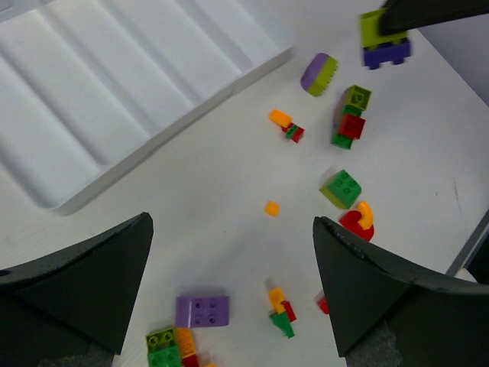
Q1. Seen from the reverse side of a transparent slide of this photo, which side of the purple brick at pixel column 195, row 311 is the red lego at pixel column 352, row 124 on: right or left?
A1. Left

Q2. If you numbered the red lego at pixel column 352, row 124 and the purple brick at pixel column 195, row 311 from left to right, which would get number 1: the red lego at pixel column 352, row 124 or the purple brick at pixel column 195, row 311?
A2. The purple brick

